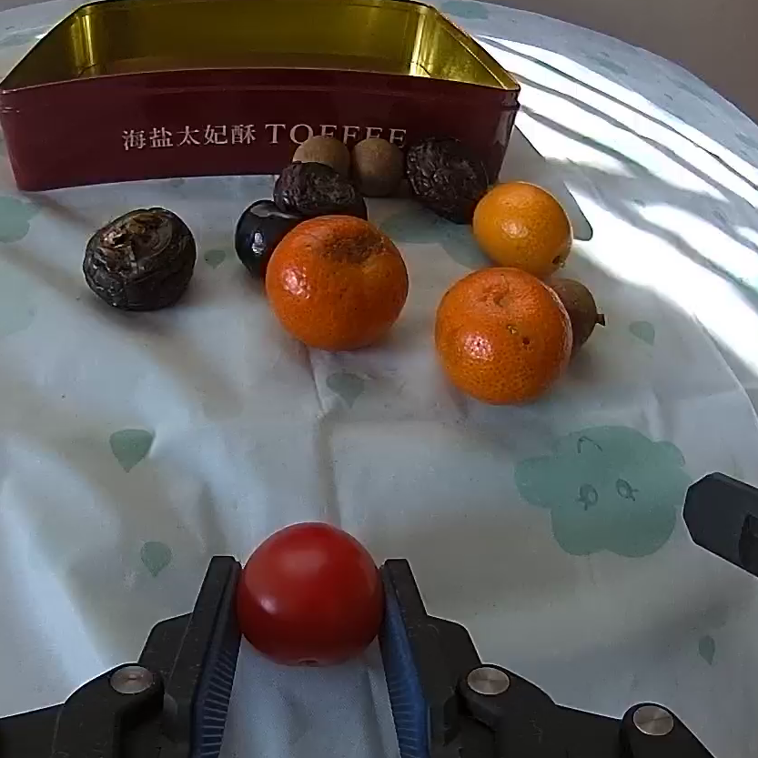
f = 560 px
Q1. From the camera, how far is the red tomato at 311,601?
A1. about 10.0 cm

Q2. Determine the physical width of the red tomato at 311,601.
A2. about 2.8 cm

